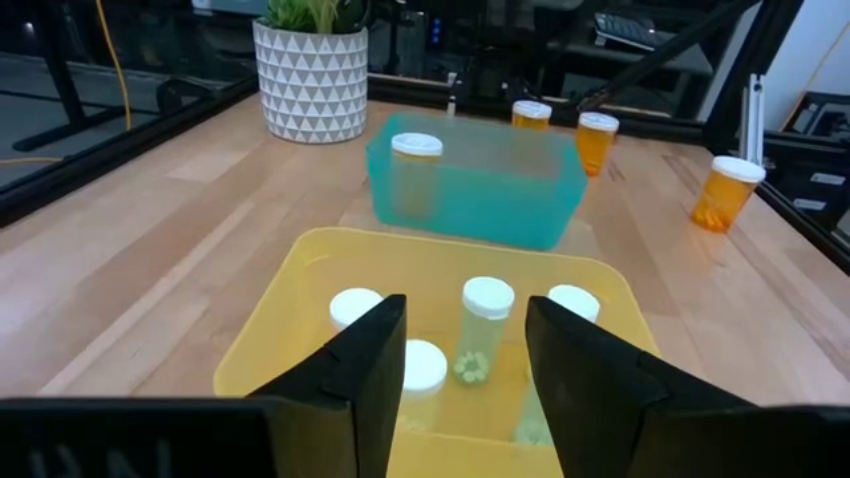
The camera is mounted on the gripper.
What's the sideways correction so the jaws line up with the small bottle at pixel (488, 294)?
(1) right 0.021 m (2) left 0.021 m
1

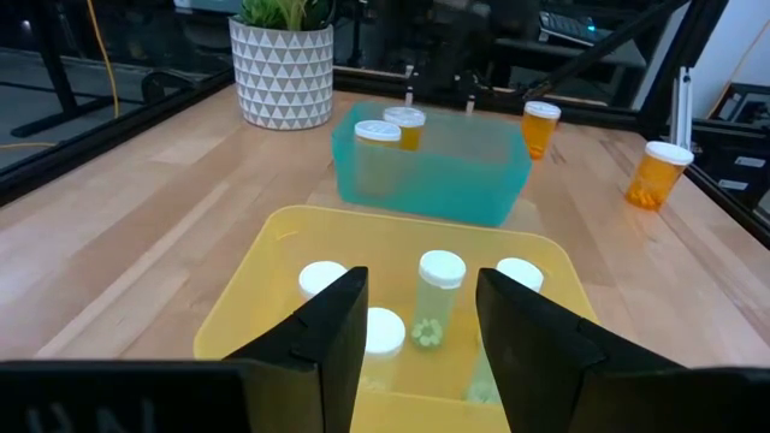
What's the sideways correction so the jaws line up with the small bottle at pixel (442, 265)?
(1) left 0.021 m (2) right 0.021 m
2

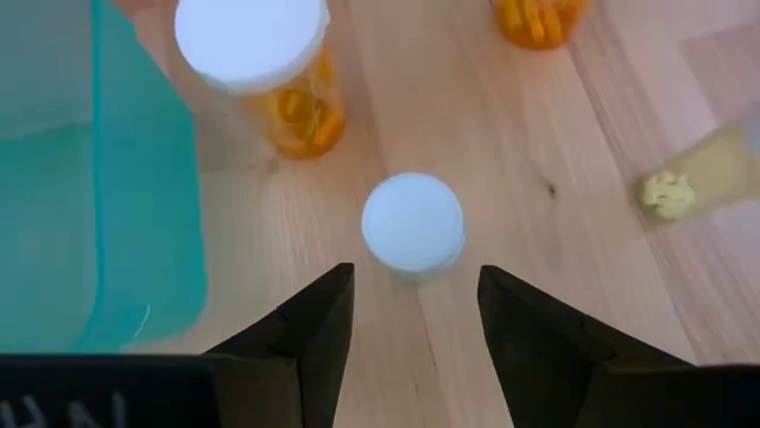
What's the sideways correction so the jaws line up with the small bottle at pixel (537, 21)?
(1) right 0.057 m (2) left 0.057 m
1

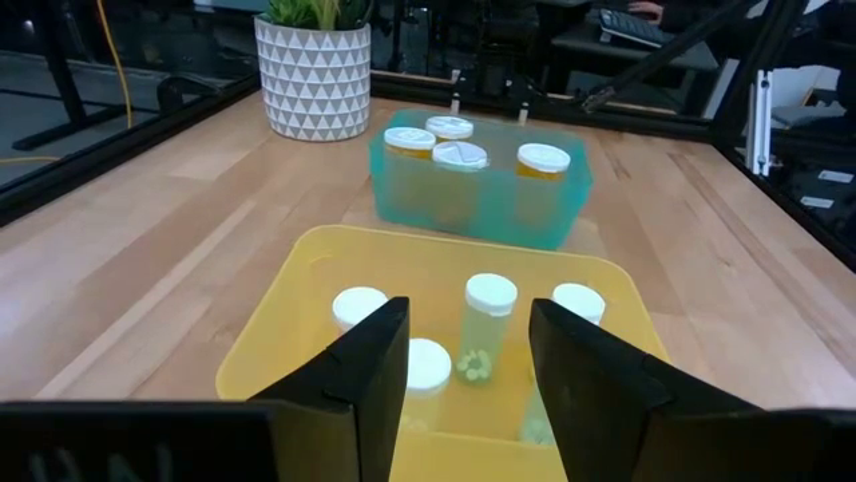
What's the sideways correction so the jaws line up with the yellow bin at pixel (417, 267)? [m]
left 0.019 m

